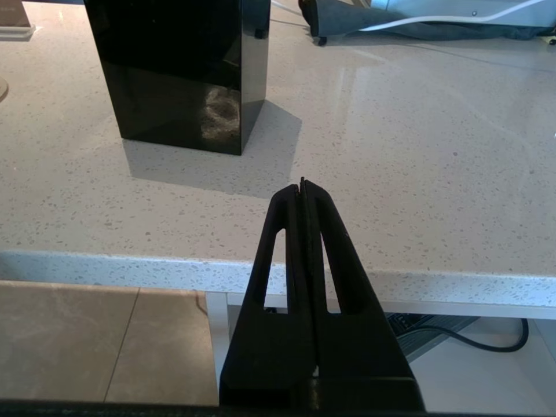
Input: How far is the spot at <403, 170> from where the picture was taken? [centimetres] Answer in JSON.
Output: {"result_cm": 38.0}
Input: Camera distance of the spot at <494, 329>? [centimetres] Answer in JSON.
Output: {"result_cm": 101.2}
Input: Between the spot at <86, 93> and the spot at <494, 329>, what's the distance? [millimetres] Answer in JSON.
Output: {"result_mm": 1103}
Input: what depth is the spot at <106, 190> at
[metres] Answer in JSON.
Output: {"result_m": 0.326}
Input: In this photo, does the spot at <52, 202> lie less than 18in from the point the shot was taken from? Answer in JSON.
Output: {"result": true}
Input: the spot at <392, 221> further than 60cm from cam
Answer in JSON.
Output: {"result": false}
